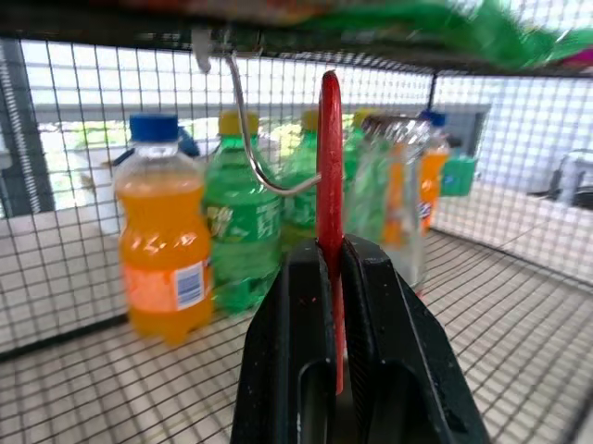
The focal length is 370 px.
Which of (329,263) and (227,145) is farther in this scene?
(227,145)

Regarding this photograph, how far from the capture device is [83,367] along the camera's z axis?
24.6 centimetres

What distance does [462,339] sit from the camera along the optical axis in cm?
30.1

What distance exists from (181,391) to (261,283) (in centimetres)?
9.7

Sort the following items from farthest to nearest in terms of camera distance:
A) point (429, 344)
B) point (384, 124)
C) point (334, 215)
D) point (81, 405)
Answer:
point (81, 405), point (384, 124), point (334, 215), point (429, 344)

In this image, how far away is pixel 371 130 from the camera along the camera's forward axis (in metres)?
0.157

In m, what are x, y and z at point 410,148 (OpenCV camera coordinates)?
(0.047, -0.032, 0.154)

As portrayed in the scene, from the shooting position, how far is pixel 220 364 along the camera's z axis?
0.255 metres

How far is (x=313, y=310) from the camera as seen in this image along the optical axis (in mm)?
65

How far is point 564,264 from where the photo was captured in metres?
0.439

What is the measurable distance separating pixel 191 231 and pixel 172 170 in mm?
42

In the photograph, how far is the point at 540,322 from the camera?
32.9 cm

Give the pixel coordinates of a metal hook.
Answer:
(246, 139)

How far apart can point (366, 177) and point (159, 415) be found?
184 mm

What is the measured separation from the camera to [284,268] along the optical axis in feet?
0.259

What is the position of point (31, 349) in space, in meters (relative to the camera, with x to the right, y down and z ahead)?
(-0.189, 0.089, 0.257)

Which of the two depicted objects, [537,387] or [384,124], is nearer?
[384,124]

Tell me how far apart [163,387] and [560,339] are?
1.035 feet
